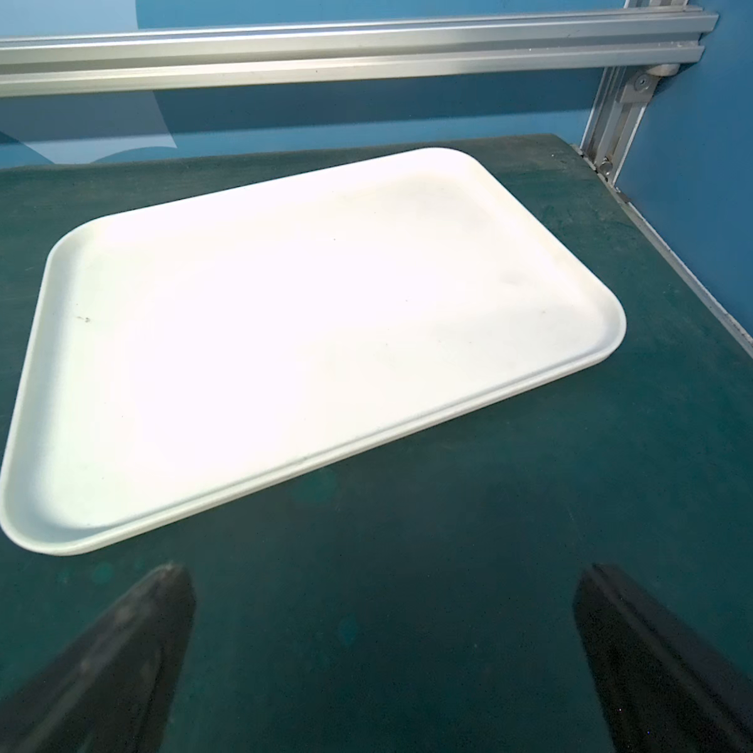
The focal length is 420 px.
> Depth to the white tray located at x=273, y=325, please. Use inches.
Around 10.2in
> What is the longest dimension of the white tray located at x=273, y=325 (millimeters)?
Around 330mm
